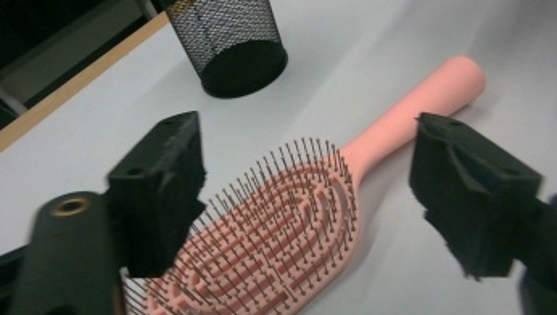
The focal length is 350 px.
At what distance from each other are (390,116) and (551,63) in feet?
0.409

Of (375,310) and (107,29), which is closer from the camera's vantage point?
(375,310)

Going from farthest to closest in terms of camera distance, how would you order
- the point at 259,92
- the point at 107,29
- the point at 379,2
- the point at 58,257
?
the point at 107,29 > the point at 379,2 > the point at 259,92 > the point at 58,257

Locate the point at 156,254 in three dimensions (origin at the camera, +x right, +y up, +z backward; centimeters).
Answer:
(-2.9, -2.3, -8.4)

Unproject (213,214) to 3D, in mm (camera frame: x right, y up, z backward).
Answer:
(-41, -36, -220)

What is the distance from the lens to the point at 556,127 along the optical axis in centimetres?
19.1

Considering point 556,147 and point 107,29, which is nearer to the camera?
point 556,147

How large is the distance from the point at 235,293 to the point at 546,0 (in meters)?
0.317

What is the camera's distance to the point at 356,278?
0.168 m

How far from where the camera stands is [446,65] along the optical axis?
8.16 inches

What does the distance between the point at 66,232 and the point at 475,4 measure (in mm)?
341

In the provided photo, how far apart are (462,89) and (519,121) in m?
0.039

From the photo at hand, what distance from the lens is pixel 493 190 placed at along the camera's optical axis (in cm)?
7.2

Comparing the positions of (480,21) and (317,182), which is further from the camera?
(480,21)

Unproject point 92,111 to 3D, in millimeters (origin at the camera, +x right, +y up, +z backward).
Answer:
(-187, 46, -352)

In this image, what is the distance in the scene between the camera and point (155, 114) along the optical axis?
1.034ft

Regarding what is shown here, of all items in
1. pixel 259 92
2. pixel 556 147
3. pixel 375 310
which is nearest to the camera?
pixel 375 310

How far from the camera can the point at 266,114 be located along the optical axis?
271 millimetres

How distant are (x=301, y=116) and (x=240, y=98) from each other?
0.209 feet

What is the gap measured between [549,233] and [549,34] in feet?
0.822

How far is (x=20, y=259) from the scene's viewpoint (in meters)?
0.070

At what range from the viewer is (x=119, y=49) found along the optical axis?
0.491 meters

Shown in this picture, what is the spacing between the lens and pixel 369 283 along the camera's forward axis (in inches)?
6.49
